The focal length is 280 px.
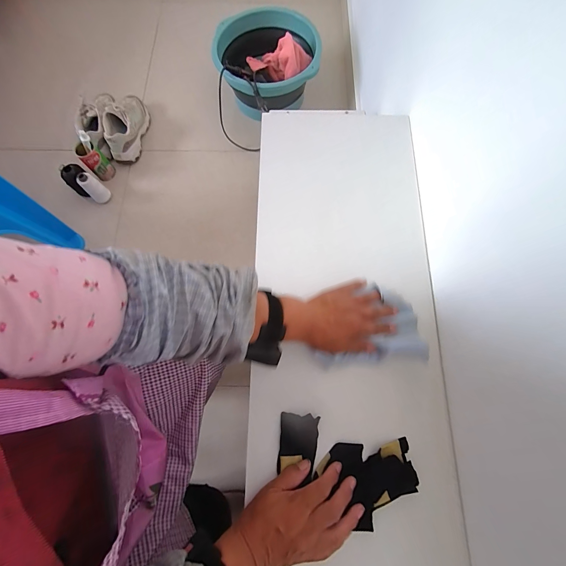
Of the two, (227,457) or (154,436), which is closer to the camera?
(154,436)

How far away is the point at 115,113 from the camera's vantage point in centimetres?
89.1

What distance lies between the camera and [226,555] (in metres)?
0.32

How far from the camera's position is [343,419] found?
41.6 cm

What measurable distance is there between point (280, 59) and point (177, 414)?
3.528 feet

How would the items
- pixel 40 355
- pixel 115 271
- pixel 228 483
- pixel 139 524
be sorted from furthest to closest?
pixel 228 483, pixel 139 524, pixel 115 271, pixel 40 355

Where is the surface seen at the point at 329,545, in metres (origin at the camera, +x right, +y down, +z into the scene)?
(0.057, 0.325, 0.342)

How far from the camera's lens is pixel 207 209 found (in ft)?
3.08

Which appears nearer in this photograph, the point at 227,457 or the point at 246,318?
the point at 246,318

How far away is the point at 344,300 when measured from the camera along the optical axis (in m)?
0.42

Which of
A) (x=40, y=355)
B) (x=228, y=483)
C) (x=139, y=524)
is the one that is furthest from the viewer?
(x=228, y=483)

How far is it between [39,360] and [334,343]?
0.33m

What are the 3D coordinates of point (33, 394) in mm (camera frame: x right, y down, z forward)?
(-158, 71, 174)

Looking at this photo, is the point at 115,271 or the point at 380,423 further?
the point at 380,423

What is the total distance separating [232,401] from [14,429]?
657 mm

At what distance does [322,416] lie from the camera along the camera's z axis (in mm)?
416

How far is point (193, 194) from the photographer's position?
96.0 centimetres

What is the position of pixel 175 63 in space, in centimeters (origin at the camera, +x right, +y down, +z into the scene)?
(-51.6, -105.6, 132.9)

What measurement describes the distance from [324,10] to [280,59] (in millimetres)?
648

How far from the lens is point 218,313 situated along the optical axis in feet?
0.95

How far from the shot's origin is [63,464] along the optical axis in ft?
0.72

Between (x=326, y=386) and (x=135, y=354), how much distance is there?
285 mm

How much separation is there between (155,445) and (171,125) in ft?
3.40
